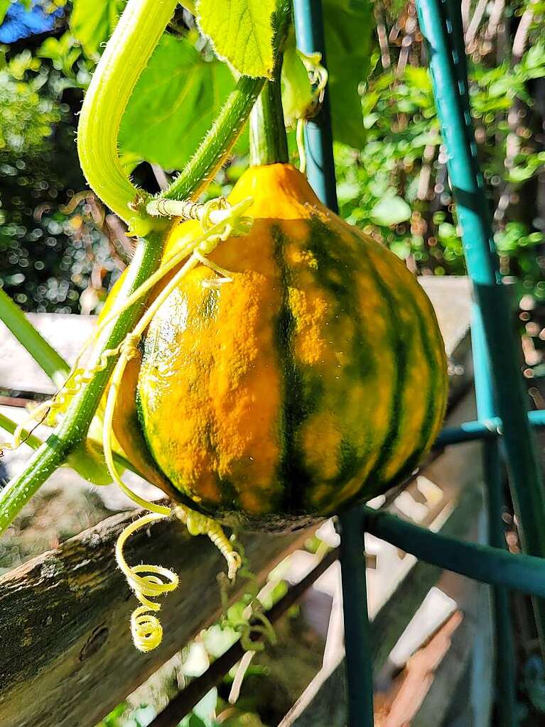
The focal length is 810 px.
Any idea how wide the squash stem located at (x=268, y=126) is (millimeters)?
14 millimeters
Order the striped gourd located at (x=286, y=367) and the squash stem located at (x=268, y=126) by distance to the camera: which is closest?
The striped gourd
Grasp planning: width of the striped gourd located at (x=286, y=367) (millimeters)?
115 millimeters
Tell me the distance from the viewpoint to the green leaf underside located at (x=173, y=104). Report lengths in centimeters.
43.7 centimeters
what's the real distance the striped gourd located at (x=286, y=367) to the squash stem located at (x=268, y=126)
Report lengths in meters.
0.109 meters
